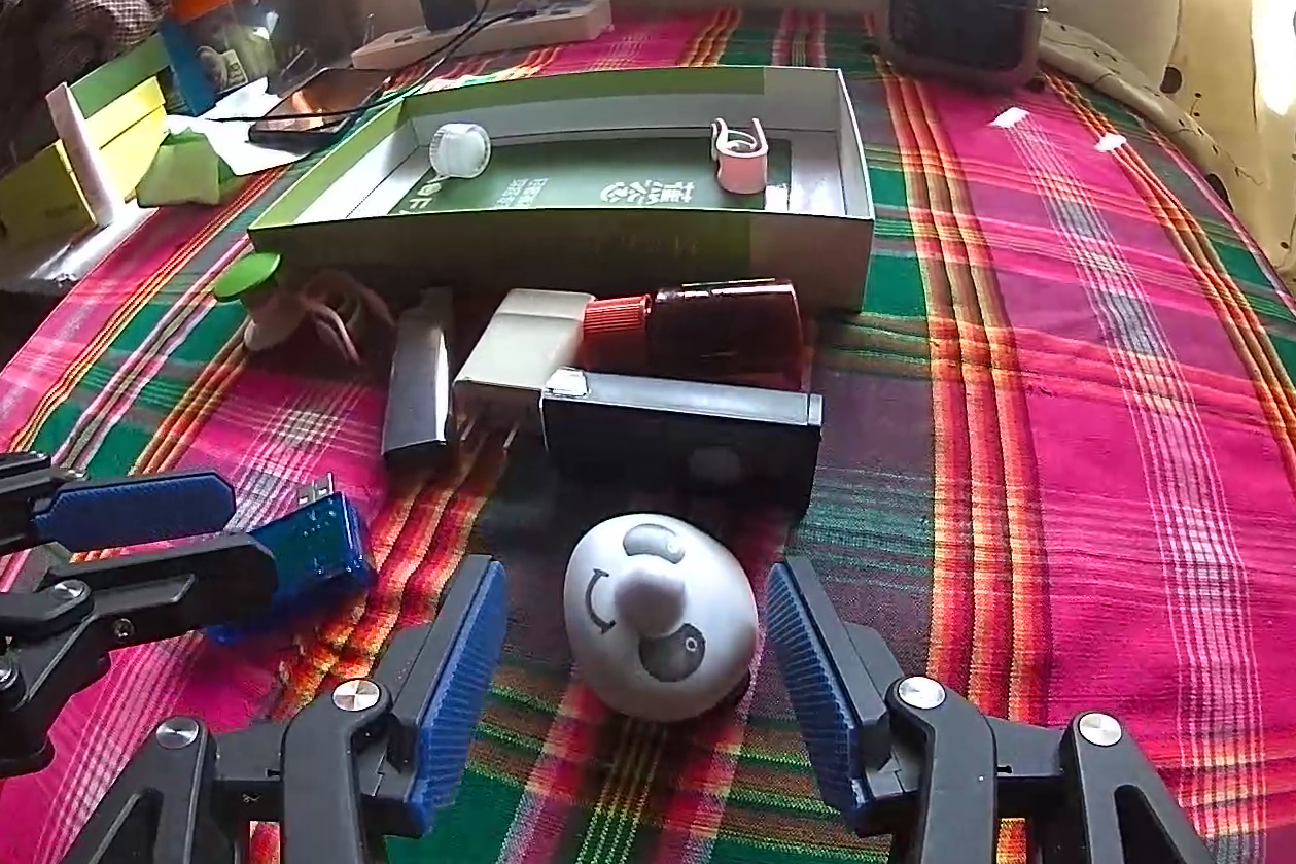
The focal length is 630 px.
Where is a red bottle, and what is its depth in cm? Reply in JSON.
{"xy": [700, 332], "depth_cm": 15.8}
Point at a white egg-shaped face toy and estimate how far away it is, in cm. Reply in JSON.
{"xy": [661, 606], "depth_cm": 11.3}
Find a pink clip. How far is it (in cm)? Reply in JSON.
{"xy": [740, 150], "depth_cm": 25.3}
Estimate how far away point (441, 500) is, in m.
0.165
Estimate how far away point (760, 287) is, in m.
0.160
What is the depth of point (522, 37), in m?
0.481
